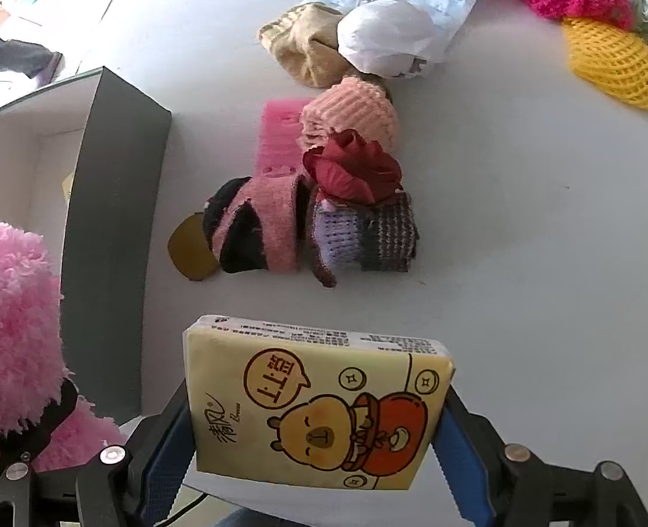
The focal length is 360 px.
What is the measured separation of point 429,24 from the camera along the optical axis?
192 millimetres

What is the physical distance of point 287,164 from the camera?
9.63 inches

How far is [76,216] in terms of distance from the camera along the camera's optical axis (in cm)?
19.4

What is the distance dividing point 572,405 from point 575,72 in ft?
0.961

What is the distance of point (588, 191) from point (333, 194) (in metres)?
0.216

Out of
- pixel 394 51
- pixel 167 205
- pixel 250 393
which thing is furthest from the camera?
pixel 167 205

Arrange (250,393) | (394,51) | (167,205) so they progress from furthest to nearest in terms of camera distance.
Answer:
(167,205) → (394,51) → (250,393)

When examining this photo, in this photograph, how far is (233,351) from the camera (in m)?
0.088

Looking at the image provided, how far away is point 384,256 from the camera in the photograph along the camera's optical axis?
21.6 cm

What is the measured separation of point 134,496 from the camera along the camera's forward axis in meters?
0.057

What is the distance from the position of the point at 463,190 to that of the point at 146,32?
0.374 meters

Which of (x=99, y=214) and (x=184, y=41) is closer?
(x=99, y=214)

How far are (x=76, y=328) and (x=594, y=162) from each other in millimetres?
418

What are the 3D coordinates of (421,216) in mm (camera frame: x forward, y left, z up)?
(254, -70, 34)

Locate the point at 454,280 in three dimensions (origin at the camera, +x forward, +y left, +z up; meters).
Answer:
(0.247, -0.093, -0.011)

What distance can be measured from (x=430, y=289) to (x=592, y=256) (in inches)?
5.57

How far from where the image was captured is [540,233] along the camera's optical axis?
23.8cm

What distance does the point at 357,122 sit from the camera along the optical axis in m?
0.203

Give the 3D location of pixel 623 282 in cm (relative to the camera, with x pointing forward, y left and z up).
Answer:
(22.3, -24.8, -0.9)

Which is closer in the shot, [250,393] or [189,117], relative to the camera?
[250,393]

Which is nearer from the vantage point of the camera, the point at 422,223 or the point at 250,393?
the point at 250,393

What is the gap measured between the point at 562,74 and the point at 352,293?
27.8 centimetres

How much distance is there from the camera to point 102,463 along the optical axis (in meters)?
0.062
